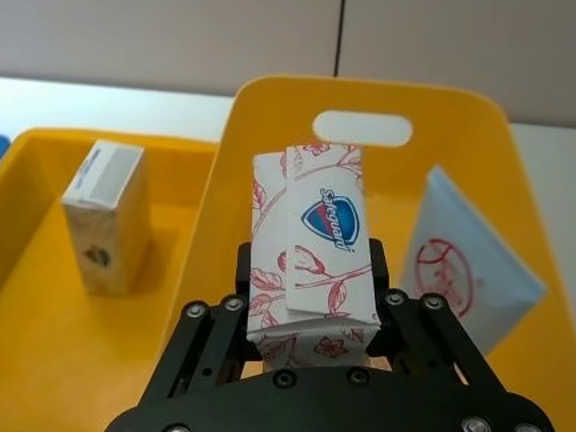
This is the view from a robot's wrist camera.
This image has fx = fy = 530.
What's the depth of the surface at <50, 52> in this frame?
(1) 57.5 cm
(2) 22.9 cm
(3) 36.3 cm
=> 1
which one is more distant the surface at <122, 355> or the surface at <138, 62>
(1) the surface at <138, 62>
(2) the surface at <122, 355>
=> 1
Estimate the real-world distance between the surface at <138, 62> and the surface at <50, 52>.
(1) 9.9 cm
(2) 34.1 cm
(3) 5.3 cm
(4) 18.4 cm
=> 1
Estimate how far from the lens the surface at <498, 90> is.
(1) 95.7 cm
(2) 30.1 cm
(3) 53.7 cm
=> 3
What depth does the camera see the surface at <156, 27> at?
(1) 99.1 cm
(2) 53.8 cm
=> 2
Guess how far the surface at <63, 224> is from the lens.
(1) 23.6 cm
(2) 161.9 cm
(3) 44.8 cm
(4) 85.2 cm
=> 3
